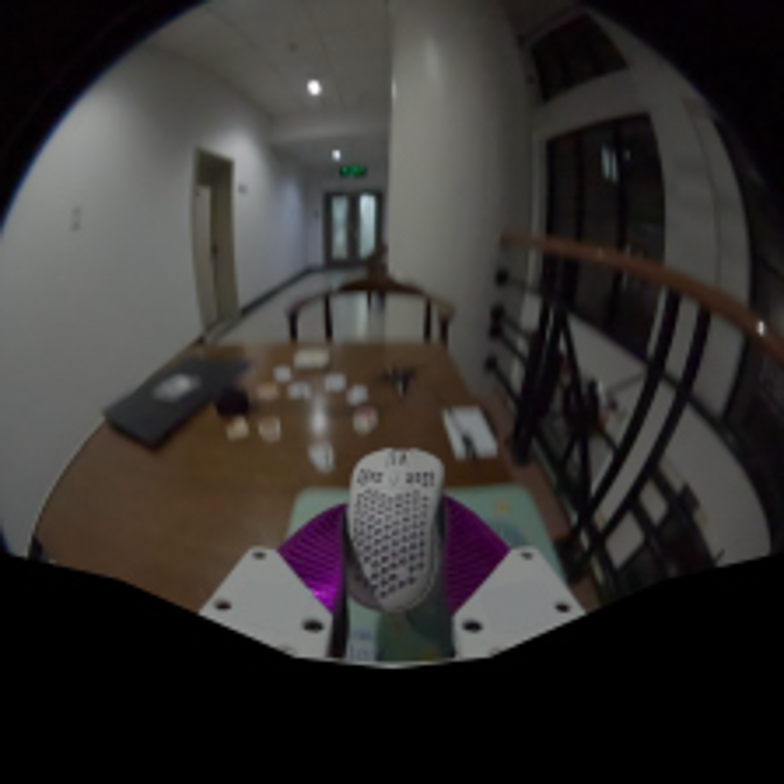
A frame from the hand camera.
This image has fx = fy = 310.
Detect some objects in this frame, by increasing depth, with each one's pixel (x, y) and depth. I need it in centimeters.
- green mat: [421, 635], 18.6 cm
- small white card: [320, 456], 38.1 cm
- small white card: [239, 428], 42.3 cm
- small white card: [271, 428], 42.8 cm
- black laptop: [162, 404], 44.6 cm
- white notebook: [470, 421], 45.5 cm
- small white card: [365, 418], 46.2 cm
- small white card: [355, 393], 52.2 cm
- small white card: [299, 390], 52.8 cm
- small white card: [334, 383], 55.2 cm
- small white card: [281, 372], 58.6 cm
- wooden chair: [379, 281], 132.7 cm

